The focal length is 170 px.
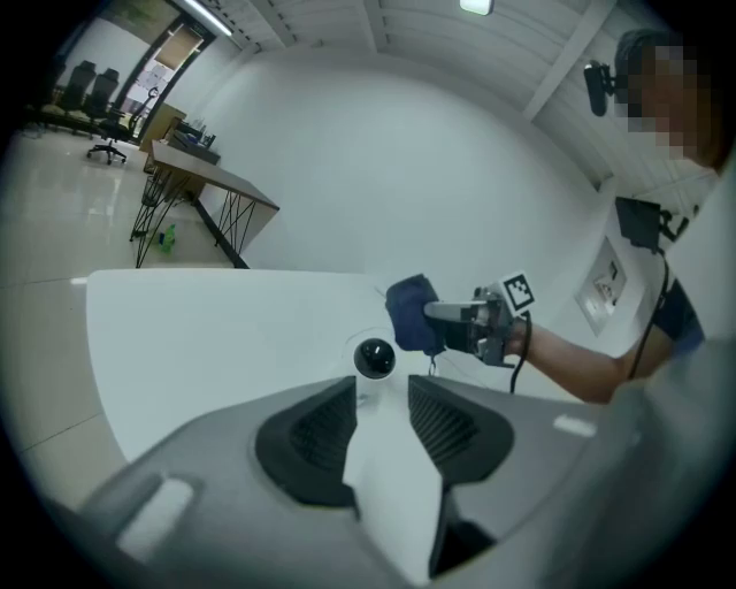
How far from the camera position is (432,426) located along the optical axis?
0.082 meters

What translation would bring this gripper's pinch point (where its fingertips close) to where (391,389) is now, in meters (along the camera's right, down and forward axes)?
(0.030, 0.165, 0.246)

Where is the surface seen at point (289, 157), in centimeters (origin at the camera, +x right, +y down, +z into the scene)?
(-74.7, -118.5, 120.1)

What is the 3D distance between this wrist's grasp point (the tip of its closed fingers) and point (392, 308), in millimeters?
181

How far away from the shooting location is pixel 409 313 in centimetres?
27.3

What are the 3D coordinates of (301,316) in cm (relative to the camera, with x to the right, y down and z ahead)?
(-15.9, 5.5, 36.0)

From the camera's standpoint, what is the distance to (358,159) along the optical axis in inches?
43.24

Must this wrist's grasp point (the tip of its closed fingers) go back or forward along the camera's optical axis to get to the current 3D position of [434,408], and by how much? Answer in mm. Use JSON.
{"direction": "back", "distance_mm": 26}

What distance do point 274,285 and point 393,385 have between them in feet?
1.199

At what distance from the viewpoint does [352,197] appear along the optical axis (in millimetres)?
1145

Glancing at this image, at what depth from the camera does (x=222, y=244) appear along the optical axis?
139.6cm

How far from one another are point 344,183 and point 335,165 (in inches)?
7.59

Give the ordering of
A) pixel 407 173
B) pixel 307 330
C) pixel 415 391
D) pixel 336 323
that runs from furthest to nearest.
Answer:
pixel 407 173 > pixel 336 323 > pixel 307 330 > pixel 415 391

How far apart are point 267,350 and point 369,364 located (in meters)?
0.157

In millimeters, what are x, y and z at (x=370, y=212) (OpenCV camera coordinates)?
(-25, -551, 1133)

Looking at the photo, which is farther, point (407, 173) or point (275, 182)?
point (275, 182)

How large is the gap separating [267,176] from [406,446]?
1965mm

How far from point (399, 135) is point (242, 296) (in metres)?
1.445

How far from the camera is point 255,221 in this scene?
1323mm

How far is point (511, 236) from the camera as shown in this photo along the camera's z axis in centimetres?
93.4

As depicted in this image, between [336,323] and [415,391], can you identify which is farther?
[336,323]

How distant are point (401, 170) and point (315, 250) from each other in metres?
0.845

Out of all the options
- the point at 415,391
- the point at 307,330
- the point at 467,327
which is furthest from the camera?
the point at 307,330

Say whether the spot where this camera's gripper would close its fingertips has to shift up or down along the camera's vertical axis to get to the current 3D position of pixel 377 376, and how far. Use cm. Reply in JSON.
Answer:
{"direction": "down", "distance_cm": 7.1}

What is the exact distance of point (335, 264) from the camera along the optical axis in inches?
48.40

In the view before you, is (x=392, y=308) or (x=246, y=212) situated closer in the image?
(x=392, y=308)

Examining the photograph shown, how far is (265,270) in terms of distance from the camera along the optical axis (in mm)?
393
